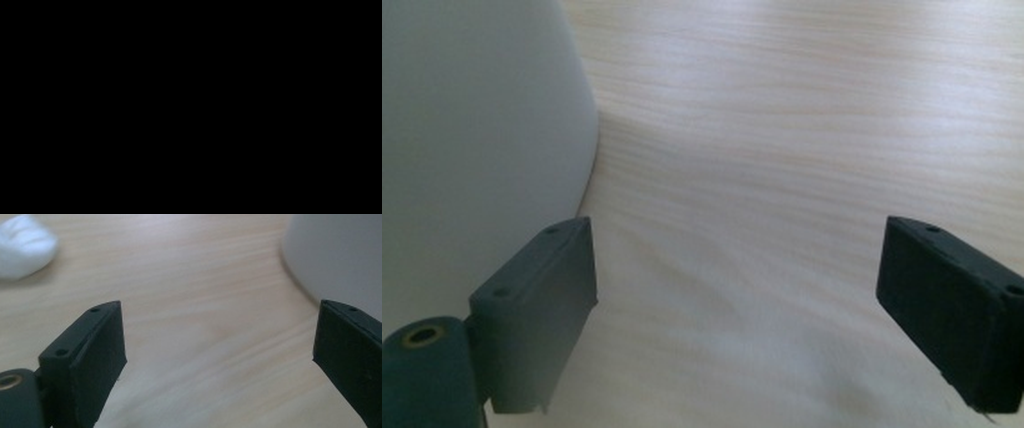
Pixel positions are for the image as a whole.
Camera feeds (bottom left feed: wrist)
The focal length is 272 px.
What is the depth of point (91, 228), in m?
0.206
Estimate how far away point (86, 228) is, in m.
0.205
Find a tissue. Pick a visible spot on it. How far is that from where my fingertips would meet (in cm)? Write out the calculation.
Where the fingertips would meet: pixel (216, 317), depth ≈ 11.4 cm
Tissue: pixel (7, 245), depth ≈ 14.8 cm
Forward = object depth − fingertip depth = 14.8 − 11.4 = 3.4 cm
Right of the fingertips ≈ -11.3 cm
Down from the fingertips ≈ -3.8 cm
Distance = √(forward² + right² + down²) = √(3.4² + (-11.3)² + (-3.8)²) = 12.4 cm
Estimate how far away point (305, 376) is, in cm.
16.6
